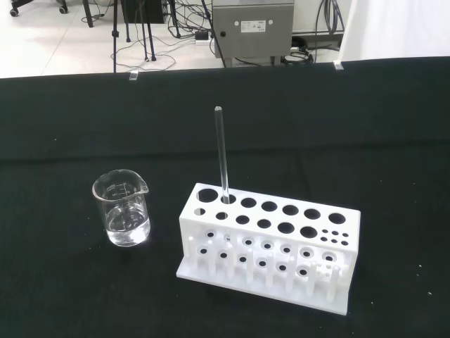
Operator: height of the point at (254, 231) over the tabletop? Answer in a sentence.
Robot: It's 0.088 m up.
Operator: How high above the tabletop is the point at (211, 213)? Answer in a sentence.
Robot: It's 0.088 m up.
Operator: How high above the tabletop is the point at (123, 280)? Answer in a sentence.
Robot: Its height is 0.000 m.
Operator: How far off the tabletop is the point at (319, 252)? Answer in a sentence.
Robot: Its height is 0.074 m.
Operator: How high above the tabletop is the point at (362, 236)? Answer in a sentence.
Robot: Its height is 0.000 m.
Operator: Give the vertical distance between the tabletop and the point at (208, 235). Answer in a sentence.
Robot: Its height is 0.055 m.
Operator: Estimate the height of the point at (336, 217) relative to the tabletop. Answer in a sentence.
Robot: Its height is 0.076 m.
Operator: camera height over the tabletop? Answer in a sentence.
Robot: The camera is at 0.499 m.
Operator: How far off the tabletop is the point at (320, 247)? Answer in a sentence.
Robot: It's 0.084 m up.
